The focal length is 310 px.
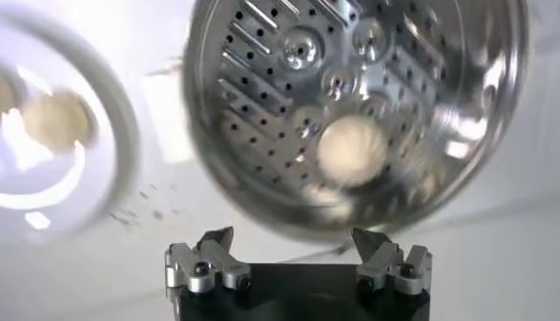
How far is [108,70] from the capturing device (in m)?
0.351

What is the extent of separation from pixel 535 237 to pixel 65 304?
2.091ft

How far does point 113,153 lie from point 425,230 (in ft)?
1.491

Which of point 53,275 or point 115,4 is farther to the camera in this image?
point 53,275

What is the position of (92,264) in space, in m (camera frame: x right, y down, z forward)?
(-0.261, 0.144, 0.430)

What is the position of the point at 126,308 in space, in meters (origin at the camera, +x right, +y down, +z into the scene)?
(-0.227, 0.219, 0.458)

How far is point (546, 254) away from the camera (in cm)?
36.6

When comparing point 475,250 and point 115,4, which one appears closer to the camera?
point 115,4

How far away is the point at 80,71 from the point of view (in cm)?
34.7

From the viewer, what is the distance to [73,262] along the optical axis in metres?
0.425

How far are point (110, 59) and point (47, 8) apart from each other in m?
0.075

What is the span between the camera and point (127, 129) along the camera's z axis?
14.81 inches

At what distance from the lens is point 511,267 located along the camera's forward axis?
1.229 feet

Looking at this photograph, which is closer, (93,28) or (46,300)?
(93,28)

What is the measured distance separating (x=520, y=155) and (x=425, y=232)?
0.180 meters

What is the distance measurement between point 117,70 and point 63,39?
60mm

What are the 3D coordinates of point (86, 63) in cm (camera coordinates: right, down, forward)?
(-21.6, -10.8, 34.5)

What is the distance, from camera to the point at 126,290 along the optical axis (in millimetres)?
451

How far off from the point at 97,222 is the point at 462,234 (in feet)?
1.654

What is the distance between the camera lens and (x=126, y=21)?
339mm

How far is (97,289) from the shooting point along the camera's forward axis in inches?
17.44
